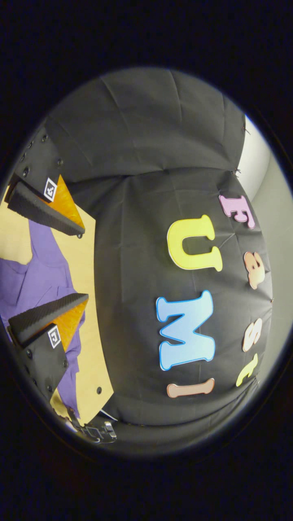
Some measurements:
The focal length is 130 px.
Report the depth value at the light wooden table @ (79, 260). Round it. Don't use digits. Fifty-eight centimetres
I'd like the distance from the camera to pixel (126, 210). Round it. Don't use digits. Eighty centimetres
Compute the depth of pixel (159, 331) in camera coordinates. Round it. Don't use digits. Fifty-eight centimetres
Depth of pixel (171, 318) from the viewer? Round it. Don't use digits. Fifty-eight centimetres
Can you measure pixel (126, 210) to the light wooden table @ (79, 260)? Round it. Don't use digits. Forty-six centimetres
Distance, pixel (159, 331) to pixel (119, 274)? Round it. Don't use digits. Thirty-eight centimetres
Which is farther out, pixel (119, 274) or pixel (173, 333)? Pixel (119, 274)
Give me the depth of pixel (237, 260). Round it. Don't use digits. Sixty-one centimetres
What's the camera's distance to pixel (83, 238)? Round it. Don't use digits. Sixty-three centimetres
